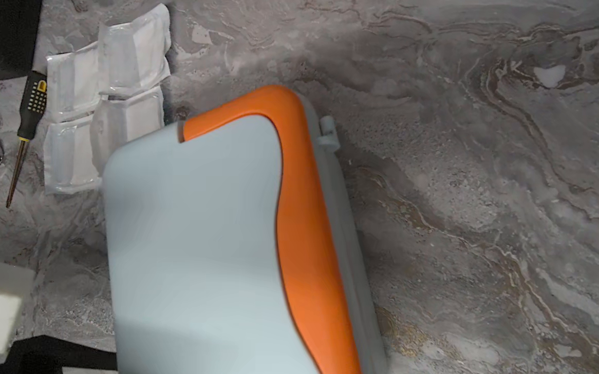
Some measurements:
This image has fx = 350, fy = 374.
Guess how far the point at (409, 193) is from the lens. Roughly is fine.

32 centimetres

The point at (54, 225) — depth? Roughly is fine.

44 centimetres

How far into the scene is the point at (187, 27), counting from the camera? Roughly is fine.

44 centimetres

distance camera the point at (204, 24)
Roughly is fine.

43 centimetres

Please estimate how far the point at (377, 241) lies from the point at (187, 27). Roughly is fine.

34 centimetres

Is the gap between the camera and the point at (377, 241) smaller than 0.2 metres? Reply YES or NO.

NO

